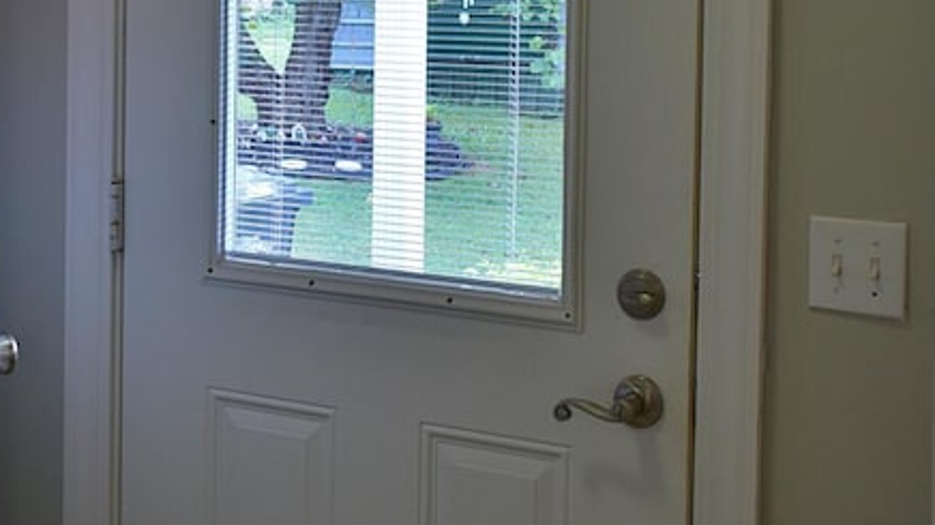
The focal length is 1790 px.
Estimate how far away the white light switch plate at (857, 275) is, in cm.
207.4
